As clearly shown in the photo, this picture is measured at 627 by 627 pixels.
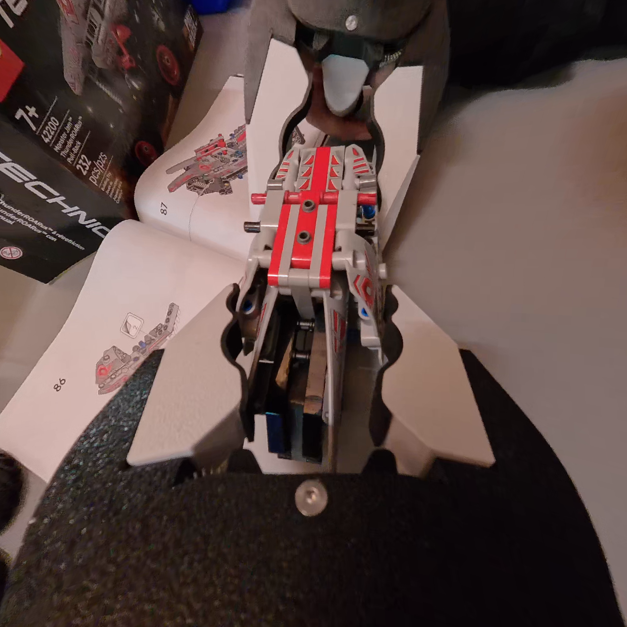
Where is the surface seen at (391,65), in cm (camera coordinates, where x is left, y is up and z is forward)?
(-4.3, 13.8, 14.9)

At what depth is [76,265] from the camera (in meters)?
0.233

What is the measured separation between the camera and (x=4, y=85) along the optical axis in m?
0.142

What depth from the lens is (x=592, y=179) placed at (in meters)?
0.196

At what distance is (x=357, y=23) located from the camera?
0.432 ft

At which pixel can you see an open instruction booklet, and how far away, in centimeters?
[132, 288], 21.0 centimeters

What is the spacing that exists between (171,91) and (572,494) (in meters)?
0.382

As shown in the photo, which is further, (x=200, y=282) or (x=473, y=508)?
(x=200, y=282)

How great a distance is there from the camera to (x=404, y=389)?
0.251 ft

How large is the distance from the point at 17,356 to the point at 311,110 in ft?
0.968

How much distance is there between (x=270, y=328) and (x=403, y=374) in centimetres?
5.7

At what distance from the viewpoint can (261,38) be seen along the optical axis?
13.9 cm

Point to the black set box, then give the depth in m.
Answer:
(46, 133), 0.162 m

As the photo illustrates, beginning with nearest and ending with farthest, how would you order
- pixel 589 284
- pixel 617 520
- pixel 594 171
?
pixel 617 520
pixel 589 284
pixel 594 171

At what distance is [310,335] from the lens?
0.125 m

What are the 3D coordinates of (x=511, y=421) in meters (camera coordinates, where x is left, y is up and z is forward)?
(-0.050, -0.028, 0.068)

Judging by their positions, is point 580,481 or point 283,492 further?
point 580,481

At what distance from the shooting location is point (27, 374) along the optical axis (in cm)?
20.8

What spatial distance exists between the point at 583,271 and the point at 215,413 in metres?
0.239
